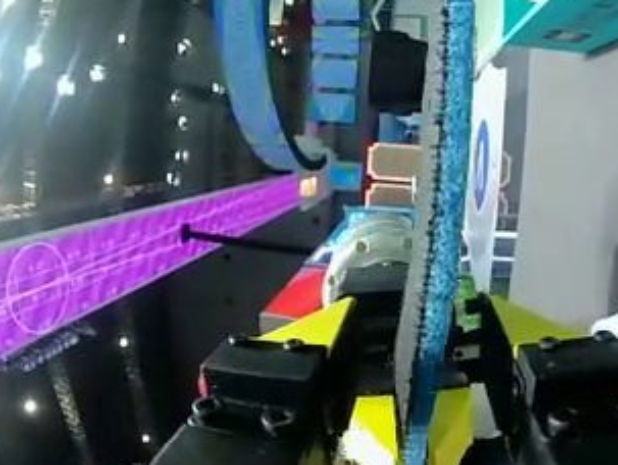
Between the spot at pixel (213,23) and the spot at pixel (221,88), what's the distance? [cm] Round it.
They're about 131cm apart.
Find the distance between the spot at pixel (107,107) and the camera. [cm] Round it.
Approximately 589cm.
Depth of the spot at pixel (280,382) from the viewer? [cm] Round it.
8cm.
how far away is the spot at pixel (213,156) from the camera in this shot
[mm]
Looks like 8518mm.
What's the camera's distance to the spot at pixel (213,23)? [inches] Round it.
It's roughly 292in from the lens.
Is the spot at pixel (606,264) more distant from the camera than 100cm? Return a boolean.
False
